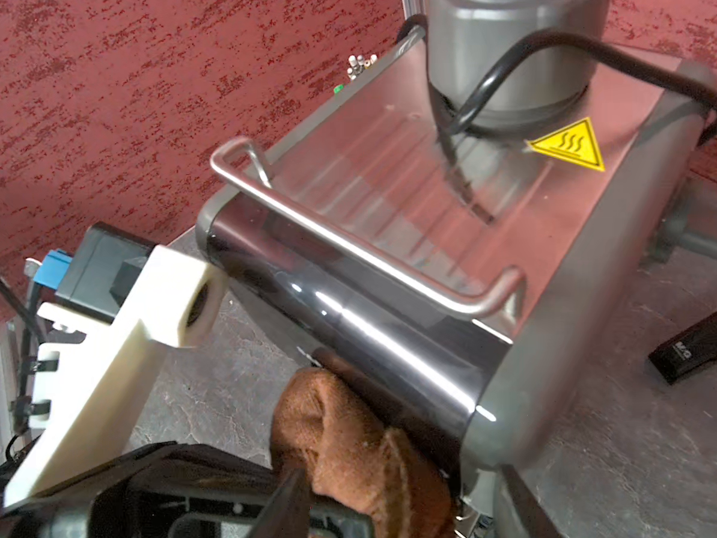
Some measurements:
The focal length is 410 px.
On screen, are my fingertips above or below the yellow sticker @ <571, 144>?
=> below
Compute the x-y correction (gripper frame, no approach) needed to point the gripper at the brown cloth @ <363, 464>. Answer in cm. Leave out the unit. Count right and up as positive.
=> (-1, -3)
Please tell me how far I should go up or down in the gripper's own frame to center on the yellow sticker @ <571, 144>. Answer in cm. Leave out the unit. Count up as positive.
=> 5
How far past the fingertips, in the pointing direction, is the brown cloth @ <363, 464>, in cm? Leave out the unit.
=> 3
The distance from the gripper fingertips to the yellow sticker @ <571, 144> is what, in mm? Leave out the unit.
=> 147
